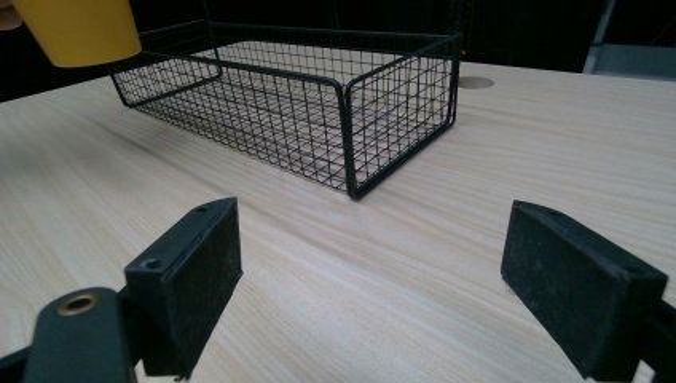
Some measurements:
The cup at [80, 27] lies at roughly 9 inches from the camera.
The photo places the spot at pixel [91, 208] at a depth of 10 inches.
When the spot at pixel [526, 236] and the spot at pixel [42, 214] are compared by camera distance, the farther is the spot at pixel [42, 214].
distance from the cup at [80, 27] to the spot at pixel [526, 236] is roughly 11 inches
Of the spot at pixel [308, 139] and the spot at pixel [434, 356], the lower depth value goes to the spot at pixel [434, 356].
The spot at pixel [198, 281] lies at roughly 3 inches from the camera.
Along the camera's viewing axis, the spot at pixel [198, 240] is 3 inches out.
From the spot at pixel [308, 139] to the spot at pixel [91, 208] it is 7 inches.
